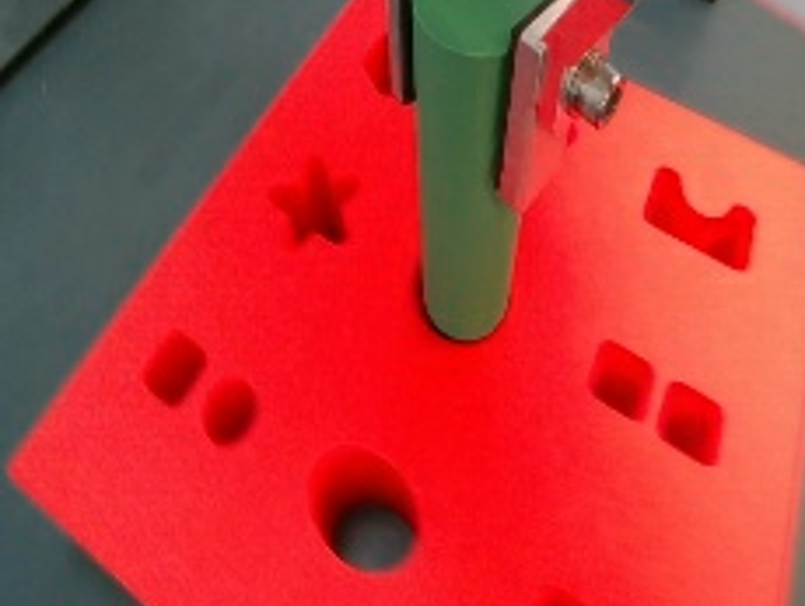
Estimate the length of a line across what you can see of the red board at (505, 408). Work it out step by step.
Actual size ≈ 23.2 cm
Opposite edges: (150, 272), (797, 521)
Size in pixels = √((797 − 150)² + (521 − 272)²) = 693 px
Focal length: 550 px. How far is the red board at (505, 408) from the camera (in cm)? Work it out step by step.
Distance = focal length × actual size / size in pixels = 550 × 23.2 / 693 = 18.4 cm
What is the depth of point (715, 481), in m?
0.18
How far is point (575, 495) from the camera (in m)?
0.17
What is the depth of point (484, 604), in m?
0.16
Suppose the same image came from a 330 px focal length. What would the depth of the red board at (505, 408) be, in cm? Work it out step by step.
Distance = focal length × actual size / size in pixels = 330 × 23.2 / 693 = 11.0 cm
